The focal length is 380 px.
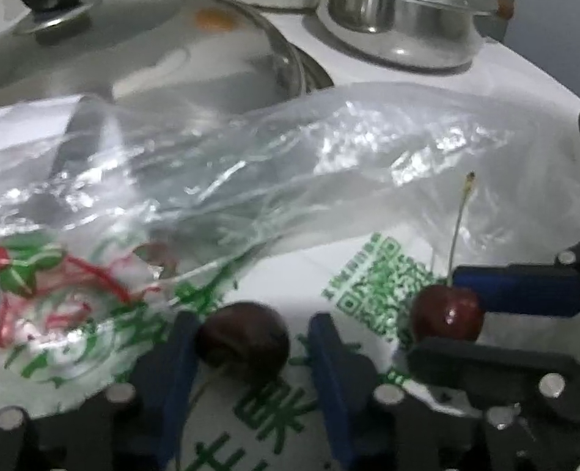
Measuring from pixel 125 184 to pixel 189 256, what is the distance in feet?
0.11

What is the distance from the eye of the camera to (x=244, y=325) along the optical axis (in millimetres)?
108

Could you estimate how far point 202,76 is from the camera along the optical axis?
172 millimetres

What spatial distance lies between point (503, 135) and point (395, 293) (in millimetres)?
78

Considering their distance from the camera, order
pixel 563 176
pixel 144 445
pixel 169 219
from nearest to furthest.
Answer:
pixel 144 445, pixel 169 219, pixel 563 176

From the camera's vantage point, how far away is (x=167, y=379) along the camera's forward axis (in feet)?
0.28

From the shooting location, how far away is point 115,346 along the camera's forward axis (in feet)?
0.37

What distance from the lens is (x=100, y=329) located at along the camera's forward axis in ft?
0.37

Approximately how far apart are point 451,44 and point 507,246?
17.9 cm

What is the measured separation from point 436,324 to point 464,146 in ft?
0.22

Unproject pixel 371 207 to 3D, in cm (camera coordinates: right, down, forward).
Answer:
(3.7, -1.3, 16.7)

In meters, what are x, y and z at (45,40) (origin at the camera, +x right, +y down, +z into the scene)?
(-0.130, -0.107, 0.151)

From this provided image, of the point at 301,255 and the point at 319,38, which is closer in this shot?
the point at 301,255

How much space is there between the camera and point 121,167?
9.7 centimetres

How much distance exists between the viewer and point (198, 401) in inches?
4.47

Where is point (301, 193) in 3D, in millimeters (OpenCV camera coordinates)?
(4, -14, 122)

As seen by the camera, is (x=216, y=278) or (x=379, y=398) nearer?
(x=379, y=398)

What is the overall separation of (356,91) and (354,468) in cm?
10.7

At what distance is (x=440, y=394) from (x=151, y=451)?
0.10 m

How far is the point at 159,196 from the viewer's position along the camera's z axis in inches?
4.06

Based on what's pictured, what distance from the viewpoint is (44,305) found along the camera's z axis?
0.319 ft

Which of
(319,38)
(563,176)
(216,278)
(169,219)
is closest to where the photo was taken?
(169,219)

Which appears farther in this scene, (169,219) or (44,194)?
(169,219)
